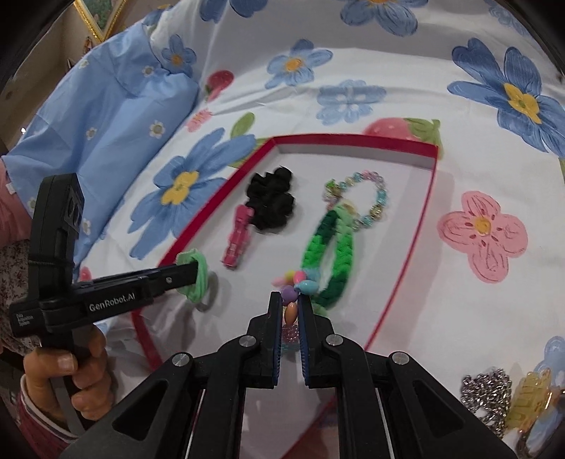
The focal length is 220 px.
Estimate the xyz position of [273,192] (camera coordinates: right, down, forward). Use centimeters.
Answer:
(-1.4, -5.0, 21.3)

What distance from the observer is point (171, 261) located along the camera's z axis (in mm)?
217

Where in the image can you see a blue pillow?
(105, 117)

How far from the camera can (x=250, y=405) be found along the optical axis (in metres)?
0.115

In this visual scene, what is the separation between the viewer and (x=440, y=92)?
192 millimetres

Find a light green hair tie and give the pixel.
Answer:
[199, 283]

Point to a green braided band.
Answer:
(328, 254)

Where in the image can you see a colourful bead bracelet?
(291, 311)

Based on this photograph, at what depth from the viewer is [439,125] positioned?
0.170 meters

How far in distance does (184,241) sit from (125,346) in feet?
0.449

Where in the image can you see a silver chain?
[487,392]

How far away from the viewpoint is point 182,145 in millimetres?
422

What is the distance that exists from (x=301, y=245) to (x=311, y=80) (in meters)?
0.310

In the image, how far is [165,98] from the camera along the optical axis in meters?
0.430

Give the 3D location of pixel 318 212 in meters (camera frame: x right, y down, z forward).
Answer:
(0.029, -0.027, 0.195)

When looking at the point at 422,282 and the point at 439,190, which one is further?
the point at 439,190

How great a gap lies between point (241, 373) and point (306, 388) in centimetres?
7.5

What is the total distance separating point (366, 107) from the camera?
25.2cm

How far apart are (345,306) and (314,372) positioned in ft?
0.258

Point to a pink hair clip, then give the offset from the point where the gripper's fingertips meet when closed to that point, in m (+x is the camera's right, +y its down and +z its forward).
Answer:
(237,236), offset (-0.048, -0.042, 0.072)

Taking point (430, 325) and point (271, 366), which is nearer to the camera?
point (271, 366)

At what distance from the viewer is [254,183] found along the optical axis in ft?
0.766

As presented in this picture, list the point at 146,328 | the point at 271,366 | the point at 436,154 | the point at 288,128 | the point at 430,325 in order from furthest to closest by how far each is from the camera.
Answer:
the point at 288,128
the point at 146,328
the point at 436,154
the point at 430,325
the point at 271,366
